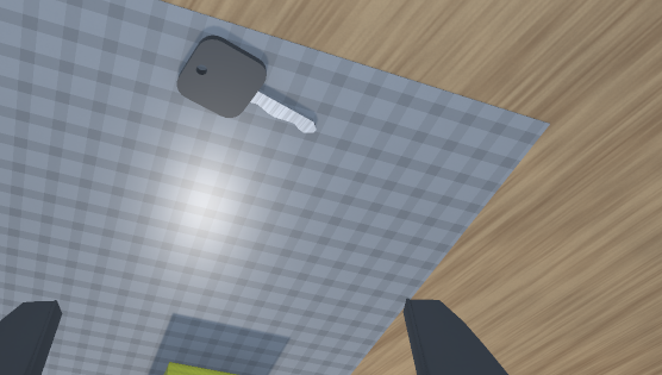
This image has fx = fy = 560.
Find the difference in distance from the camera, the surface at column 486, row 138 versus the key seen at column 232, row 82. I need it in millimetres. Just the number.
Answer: 31
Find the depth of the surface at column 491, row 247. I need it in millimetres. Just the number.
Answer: 268
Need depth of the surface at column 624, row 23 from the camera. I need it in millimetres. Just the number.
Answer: 197
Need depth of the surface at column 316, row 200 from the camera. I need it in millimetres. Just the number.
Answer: 240
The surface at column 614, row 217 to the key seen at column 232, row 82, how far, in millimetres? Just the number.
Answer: 180
